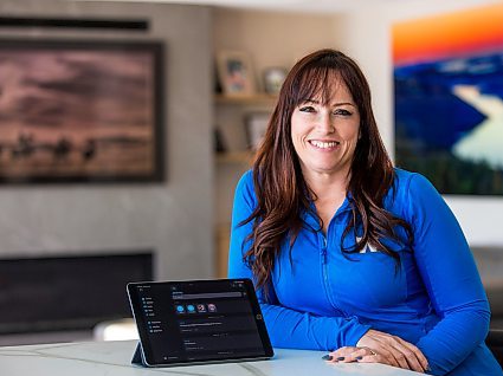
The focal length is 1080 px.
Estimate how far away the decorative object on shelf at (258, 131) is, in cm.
796.5
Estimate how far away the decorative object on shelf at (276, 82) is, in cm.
800.8
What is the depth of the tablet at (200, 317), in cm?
215.0
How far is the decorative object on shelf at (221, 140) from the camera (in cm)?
781.8
